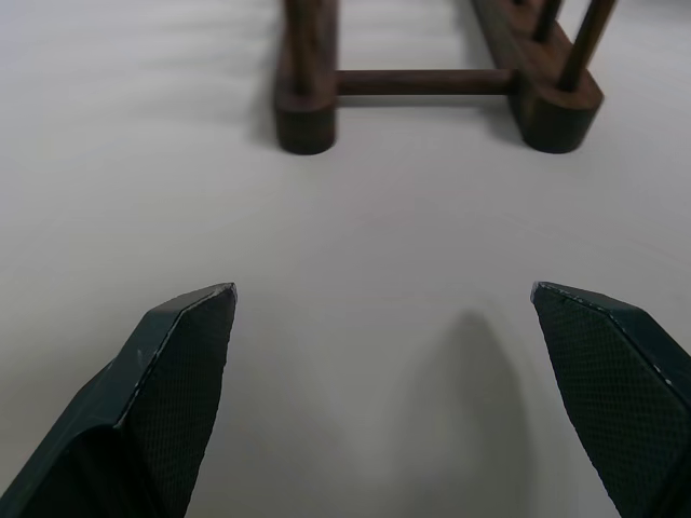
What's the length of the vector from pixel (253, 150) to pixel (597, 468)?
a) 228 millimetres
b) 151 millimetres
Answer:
b
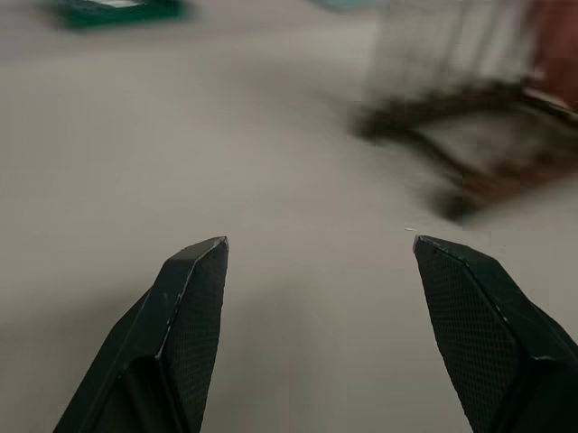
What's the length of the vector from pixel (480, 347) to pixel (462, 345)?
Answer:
7 millimetres
